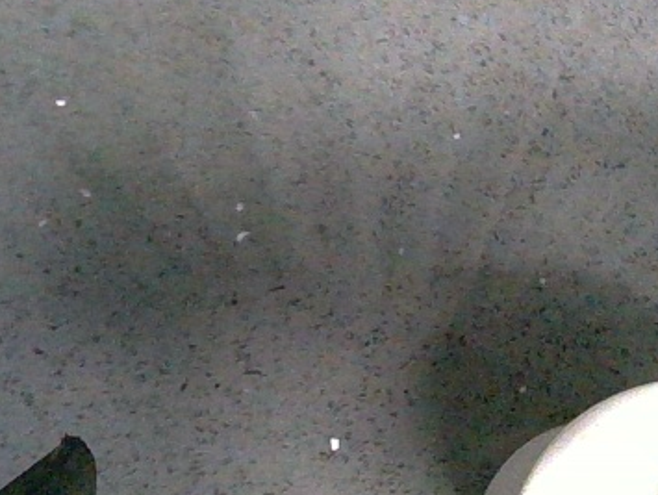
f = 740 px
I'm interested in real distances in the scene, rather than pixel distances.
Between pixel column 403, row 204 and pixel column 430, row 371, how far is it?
0.062 m
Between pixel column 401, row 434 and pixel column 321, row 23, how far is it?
0.163 m
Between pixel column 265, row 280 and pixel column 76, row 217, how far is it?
0.076 m
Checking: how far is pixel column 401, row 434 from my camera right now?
0.244 m
